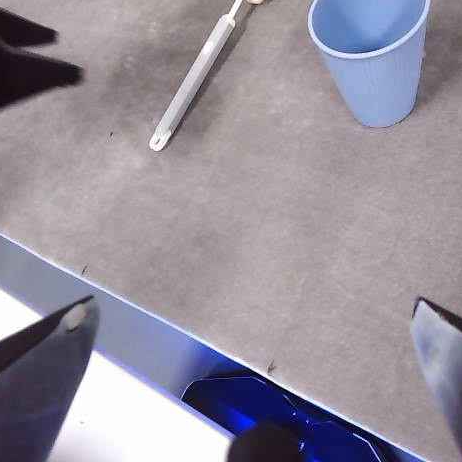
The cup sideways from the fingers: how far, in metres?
right by 0.087 meters
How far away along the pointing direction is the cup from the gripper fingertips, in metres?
about 0.277 meters
